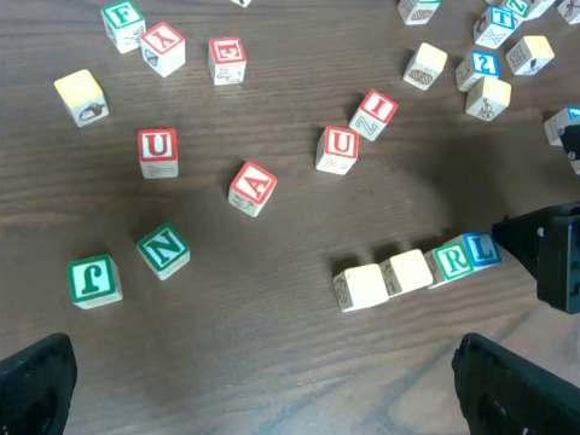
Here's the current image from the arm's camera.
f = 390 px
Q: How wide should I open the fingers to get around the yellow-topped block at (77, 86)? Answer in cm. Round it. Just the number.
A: 3
